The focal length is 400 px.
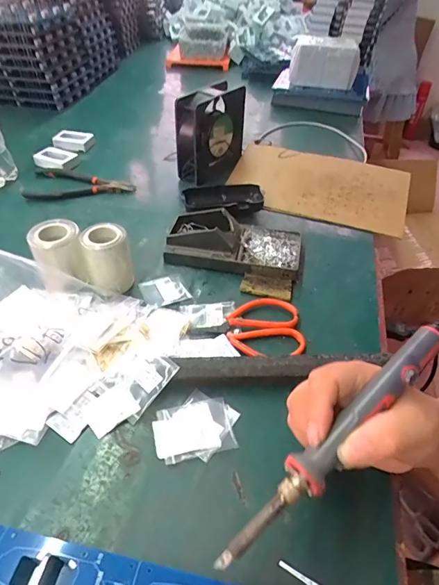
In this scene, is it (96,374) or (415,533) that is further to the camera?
(415,533)

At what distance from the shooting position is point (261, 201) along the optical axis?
54.2 centimetres

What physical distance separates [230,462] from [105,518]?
0.321 feet

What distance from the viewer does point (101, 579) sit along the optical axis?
243 mm

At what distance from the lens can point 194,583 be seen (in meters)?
0.243

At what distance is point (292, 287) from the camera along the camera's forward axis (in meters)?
0.456

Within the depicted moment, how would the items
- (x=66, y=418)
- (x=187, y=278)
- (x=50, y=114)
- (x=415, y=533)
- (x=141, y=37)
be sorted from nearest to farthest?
(x=66, y=418) < (x=187, y=278) < (x=50, y=114) < (x=415, y=533) < (x=141, y=37)

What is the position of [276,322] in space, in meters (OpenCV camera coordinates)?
(0.058, 0.030, 0.409)

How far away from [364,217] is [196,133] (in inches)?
10.54

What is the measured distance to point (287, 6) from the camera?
4.971 ft

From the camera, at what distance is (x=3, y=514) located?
0.284 m

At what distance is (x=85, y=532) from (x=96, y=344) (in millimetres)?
160

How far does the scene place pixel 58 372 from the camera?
365 mm

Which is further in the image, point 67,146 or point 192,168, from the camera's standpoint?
point 67,146

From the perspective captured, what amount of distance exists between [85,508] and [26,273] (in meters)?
0.250

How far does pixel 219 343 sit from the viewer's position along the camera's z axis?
39.2 cm

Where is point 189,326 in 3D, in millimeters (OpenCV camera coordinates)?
(-31, 34, 406)

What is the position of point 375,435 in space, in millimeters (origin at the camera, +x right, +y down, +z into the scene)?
(93, 85, 240)

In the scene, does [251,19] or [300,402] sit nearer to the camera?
[300,402]

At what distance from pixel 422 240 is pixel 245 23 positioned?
0.927 m

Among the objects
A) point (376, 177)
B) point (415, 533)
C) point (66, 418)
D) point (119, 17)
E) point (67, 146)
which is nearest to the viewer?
point (66, 418)

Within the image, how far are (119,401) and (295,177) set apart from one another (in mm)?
424

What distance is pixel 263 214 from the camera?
0.568 metres
